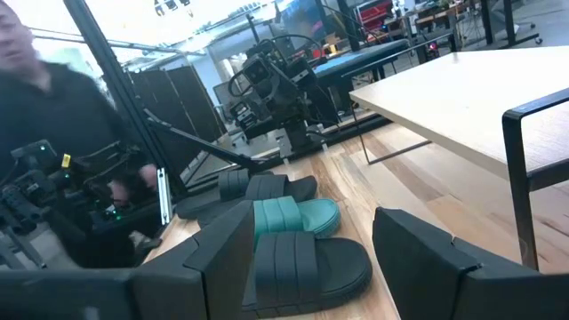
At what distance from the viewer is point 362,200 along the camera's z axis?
0.464m

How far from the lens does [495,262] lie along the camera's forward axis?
0.061m

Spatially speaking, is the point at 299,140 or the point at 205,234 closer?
the point at 205,234

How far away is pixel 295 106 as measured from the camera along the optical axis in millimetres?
706

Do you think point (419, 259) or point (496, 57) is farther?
point (496, 57)

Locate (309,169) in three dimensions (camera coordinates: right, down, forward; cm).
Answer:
(6.0, 1.9, 67.0)

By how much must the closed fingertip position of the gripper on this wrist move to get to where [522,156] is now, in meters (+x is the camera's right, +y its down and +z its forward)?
(0.111, -0.021, 0.036)

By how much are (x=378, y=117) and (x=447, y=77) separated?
1.280 feet

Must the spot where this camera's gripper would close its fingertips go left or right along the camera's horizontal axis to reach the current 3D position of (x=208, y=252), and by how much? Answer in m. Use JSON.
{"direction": "left", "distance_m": 0.028}

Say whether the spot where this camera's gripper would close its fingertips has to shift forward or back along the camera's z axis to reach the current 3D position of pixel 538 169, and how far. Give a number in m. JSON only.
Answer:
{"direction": "forward", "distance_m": 0.038}

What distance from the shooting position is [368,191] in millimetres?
482

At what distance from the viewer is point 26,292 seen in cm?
3.5

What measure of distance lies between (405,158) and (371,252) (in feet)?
0.820

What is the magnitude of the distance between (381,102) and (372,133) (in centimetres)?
34.3

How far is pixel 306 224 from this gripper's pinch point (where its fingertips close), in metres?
0.298

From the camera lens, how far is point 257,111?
1.945 feet

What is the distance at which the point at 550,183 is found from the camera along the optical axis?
148 millimetres

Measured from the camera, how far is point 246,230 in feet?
0.294

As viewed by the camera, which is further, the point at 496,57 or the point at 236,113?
the point at 236,113

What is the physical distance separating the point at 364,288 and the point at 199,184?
0.626 meters

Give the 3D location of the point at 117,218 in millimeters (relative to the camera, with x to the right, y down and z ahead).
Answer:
(-485, 166, 831)

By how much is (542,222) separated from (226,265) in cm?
36.5

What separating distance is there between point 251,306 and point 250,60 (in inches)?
18.28

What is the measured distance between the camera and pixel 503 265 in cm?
6.0

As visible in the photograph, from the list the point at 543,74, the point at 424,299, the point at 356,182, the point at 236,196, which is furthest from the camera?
the point at 236,196

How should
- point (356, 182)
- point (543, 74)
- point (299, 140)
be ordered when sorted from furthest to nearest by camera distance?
point (299, 140), point (356, 182), point (543, 74)

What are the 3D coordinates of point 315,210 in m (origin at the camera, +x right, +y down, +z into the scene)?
(0.046, 0.072, 0.425)
